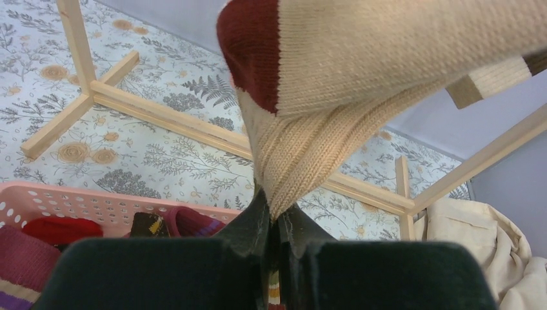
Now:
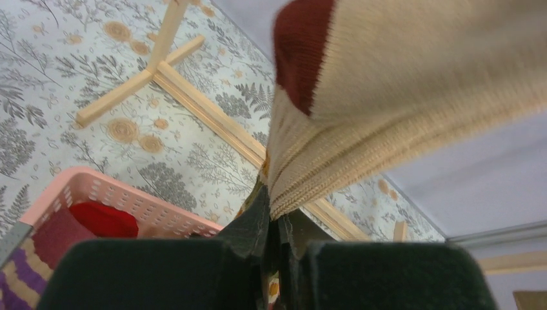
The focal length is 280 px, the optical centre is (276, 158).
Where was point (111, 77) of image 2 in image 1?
[54, 111]
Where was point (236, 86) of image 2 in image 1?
[183, 85]
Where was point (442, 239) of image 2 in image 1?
[458, 163]
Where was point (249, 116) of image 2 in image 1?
[202, 106]
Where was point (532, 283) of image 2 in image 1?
out of view
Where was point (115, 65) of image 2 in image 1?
[56, 100]
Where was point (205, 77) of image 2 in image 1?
[149, 85]
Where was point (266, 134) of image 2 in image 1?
[223, 117]
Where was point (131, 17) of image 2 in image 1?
[65, 57]
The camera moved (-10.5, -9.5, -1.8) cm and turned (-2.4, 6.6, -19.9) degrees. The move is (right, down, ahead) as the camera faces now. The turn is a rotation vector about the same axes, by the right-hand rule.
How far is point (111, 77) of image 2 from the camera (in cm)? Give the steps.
In image 1: (54, 111)
Lens distortion: small
With the camera's turn undone = (54, 111) rotated by (2.4, -6.6, 19.9) degrees = (29, 6)
Parallax in x = 29 - 111 = -82 px
Pixels from centre = 29 - 276 = -247 px
Depth = (focal length × move right - pixels from centre × move ahead) / parallax = (280 × (-10.5) - (-247) × (-1.8)) / (-82) = (-2940 - 444.6) / (-82) = -3384.6 / (-82) = 41.3 cm
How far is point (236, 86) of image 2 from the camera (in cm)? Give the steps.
In image 1: (183, 85)
Lens distortion: small
With the camera's turn undone = (183, 85) rotated by (2.4, -6.6, 19.9) degrees = (180, 35)
Parallax in x = 180 - 236 = -56 px
Pixels from centre = 180 - 276 = -96 px
Depth = (focal length × move right - pixels from centre × move ahead) / parallax = (280 × (-10.5) - (-96) × (-1.8)) / (-56) = (-2940 - 172.8) / (-56) = -3112.8 / (-56) = 55.6 cm
